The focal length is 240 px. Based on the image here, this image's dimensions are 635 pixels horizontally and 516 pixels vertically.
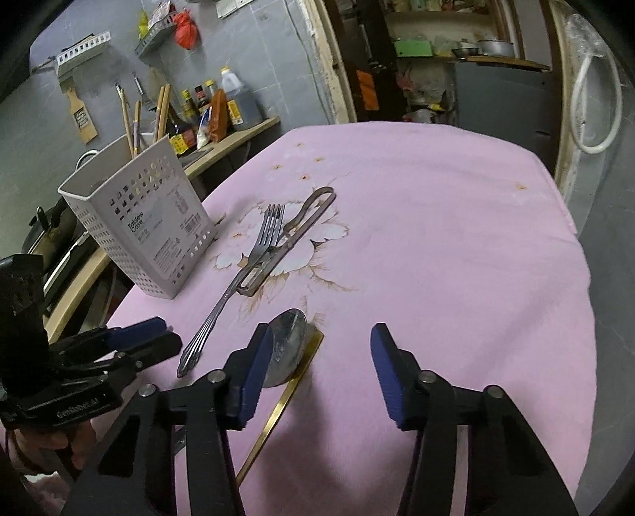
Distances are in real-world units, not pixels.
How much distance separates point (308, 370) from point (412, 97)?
193.0 cm

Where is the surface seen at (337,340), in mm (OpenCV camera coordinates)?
(11, 44, 146)

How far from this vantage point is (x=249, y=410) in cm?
7.1

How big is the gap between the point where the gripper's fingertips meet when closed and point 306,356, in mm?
24

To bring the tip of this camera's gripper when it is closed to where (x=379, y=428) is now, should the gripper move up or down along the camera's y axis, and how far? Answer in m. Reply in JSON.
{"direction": "down", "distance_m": 0.046}

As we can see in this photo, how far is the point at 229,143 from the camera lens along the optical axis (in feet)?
2.07

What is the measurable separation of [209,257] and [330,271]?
0.463ft

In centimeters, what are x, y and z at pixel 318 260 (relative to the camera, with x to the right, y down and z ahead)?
(0.0, -0.6, 19.7)

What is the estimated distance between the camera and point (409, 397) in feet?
0.22

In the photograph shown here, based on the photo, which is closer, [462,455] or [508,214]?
[462,455]

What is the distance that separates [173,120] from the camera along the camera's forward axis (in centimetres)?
67.4

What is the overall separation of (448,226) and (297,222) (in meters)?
0.14

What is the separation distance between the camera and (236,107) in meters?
0.64

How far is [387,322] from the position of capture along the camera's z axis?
0.476 feet

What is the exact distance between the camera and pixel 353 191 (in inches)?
9.88

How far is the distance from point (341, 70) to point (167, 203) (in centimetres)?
66.5

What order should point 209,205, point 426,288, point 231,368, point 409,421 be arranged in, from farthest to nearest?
point 209,205, point 426,288, point 231,368, point 409,421

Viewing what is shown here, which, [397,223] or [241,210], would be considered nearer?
[397,223]

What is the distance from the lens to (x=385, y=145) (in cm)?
30.4

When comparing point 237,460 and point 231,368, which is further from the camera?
point 237,460

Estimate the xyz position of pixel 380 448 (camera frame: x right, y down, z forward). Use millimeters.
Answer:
(31, 90, 96)

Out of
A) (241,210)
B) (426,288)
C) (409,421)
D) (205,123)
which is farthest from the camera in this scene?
(205,123)

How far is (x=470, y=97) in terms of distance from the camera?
2.044ft

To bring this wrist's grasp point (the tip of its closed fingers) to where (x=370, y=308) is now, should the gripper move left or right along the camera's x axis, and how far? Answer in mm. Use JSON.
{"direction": "right", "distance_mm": 32}

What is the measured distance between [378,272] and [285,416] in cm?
11.5

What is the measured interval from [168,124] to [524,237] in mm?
1068

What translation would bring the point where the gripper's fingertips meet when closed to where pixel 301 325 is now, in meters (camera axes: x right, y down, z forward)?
(-0.011, -0.003, 0.012)
